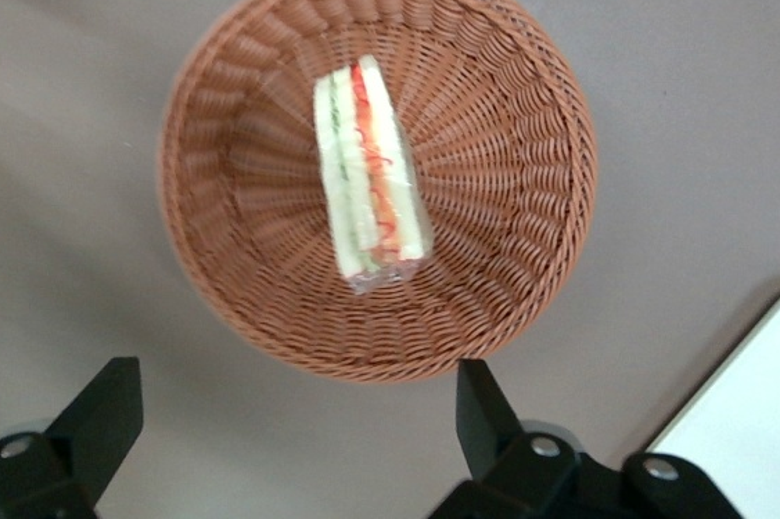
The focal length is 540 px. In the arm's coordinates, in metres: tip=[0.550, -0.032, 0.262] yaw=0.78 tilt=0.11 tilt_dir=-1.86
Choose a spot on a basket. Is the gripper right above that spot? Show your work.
Basket: at (488, 100)
Going straight down, the gripper lands at: (343, 233)
Error right in the picture ≈ 0.094 m
Error up in the picture ≈ 0.068 m
Picture right, in the arm's axes = (cos(yaw), sin(yaw)) = (cos(0.78), sin(0.78)) = (0.711, 0.703)
Picture up, in the arm's axes = (-sin(yaw), cos(yaw)) = (-0.703, 0.711)
Move = error right * picture right + error up * picture up = 0.094 * (0.711, 0.703) + 0.068 * (-0.703, 0.711) = (0.019, 0.114) m
Target = tip + move = (0.550, -0.032) + (0.019, 0.114) = (0.569, 0.082) m
Distance to move = sqrt(0.019^2 + 0.114^2) = 0.116 m
Lined up (within 0.02 m)? 0.116 >= 0.02, so no
